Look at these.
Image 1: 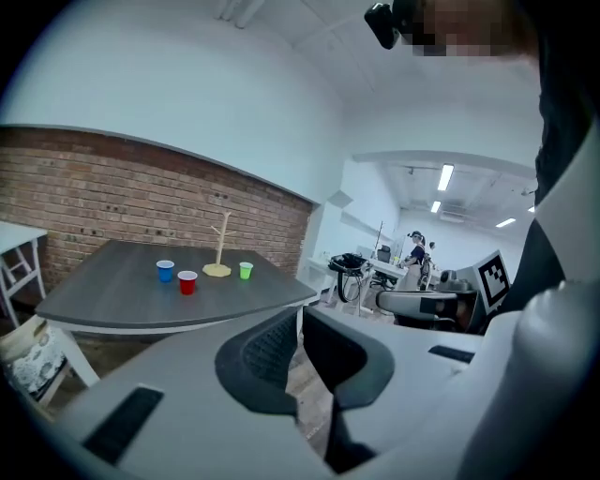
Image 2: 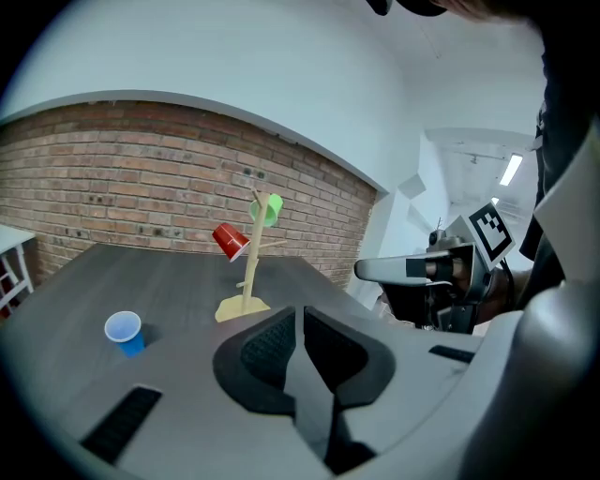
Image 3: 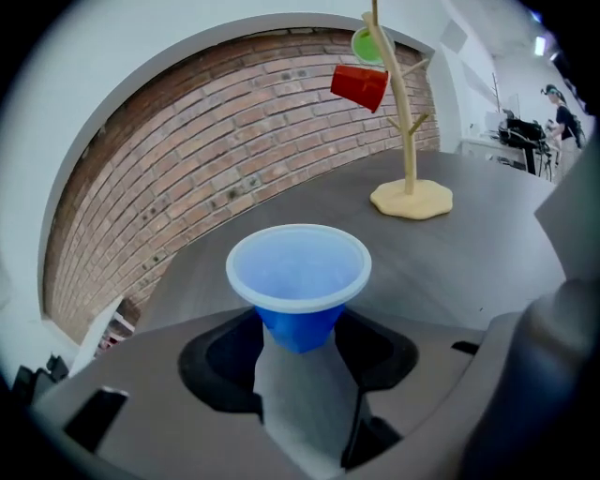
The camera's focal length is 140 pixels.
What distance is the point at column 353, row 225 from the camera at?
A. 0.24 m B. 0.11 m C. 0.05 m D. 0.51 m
A.
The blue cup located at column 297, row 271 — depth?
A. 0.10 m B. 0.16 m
A.
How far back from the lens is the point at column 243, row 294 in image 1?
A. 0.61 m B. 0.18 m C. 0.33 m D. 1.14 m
A.
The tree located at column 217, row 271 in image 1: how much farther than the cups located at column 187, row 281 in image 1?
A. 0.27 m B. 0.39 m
A.
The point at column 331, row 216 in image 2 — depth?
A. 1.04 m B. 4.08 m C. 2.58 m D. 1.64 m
A.
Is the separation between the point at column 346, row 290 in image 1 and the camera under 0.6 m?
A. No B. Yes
A.
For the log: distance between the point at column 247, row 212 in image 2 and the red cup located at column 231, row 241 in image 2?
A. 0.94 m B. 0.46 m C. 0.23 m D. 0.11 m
B.
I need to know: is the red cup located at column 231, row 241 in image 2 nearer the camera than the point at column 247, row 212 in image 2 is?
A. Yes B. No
A.
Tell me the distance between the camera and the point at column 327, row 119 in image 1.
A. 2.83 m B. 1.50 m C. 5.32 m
B.
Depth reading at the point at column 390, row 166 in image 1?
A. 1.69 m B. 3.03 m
B.
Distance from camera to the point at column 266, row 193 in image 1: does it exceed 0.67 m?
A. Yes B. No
A.
